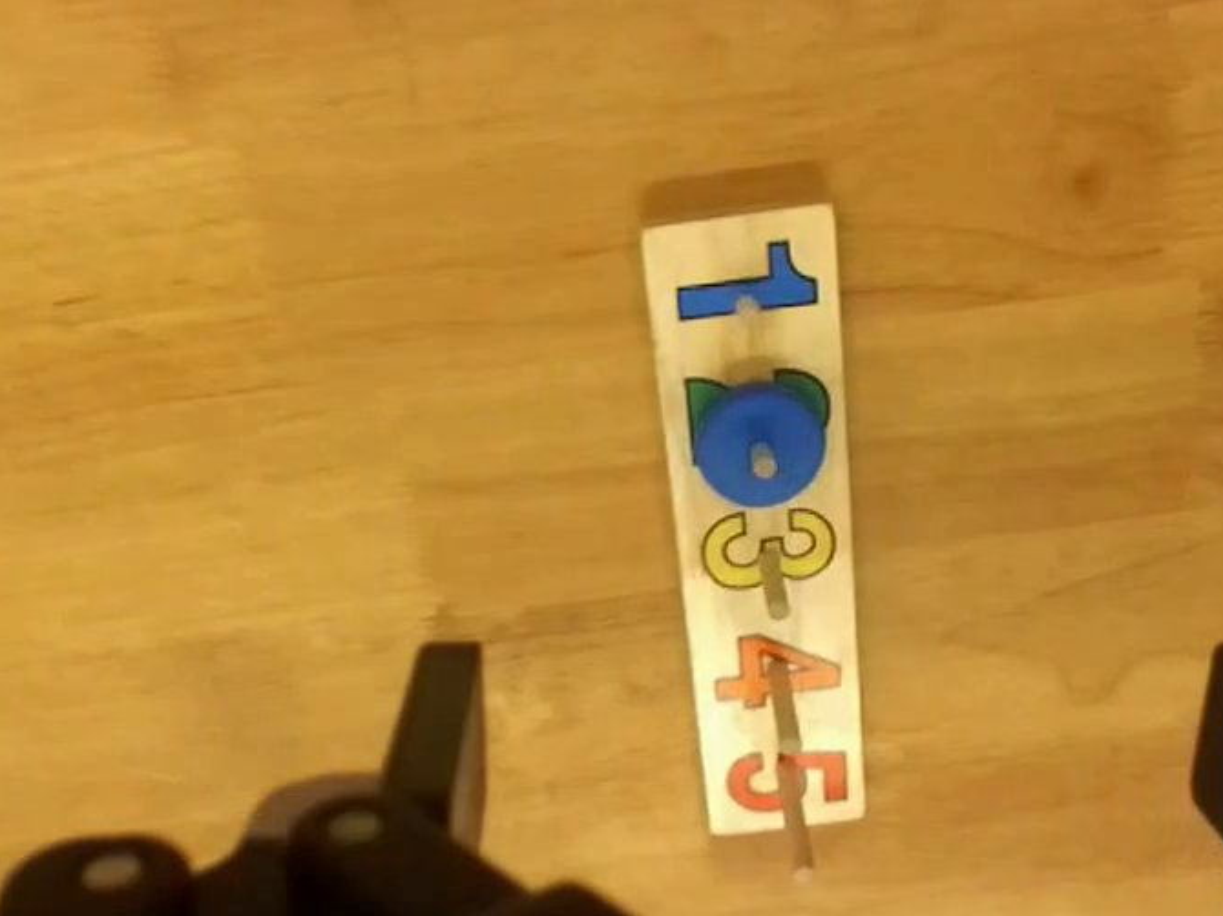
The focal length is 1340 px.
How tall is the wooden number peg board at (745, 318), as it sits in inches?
0.7
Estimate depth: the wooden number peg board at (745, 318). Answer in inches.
15.2
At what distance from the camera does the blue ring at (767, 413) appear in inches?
15.3
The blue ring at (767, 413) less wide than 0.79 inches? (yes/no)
no
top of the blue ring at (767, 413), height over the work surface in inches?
0.7
